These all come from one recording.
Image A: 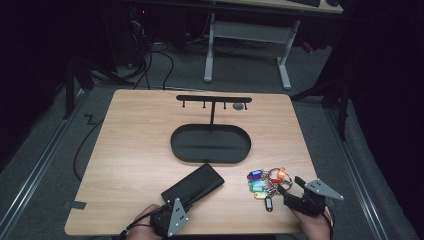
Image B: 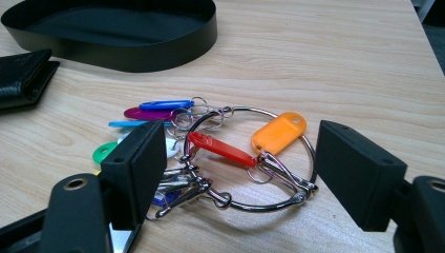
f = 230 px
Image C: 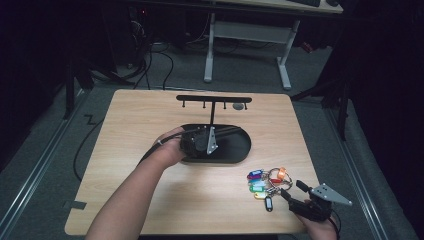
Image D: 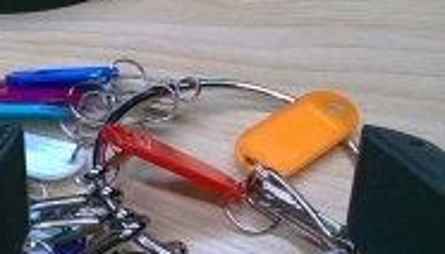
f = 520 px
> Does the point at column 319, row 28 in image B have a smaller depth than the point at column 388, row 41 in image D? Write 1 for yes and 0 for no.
0
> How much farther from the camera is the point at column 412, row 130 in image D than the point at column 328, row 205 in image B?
2.3 inches
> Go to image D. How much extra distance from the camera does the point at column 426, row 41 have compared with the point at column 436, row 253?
Around 5.8 inches
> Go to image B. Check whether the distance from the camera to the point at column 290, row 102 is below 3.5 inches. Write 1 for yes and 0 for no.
0
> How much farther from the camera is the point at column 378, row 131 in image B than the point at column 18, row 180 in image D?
3.1 inches
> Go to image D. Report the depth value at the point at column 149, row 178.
Around 6.8 inches
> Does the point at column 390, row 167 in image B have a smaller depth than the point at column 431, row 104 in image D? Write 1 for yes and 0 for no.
1
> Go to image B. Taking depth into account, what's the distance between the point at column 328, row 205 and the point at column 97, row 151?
Around 6.2 inches
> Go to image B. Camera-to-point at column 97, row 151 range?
Around 6.4 inches
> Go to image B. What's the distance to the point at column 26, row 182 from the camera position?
Around 6.1 inches
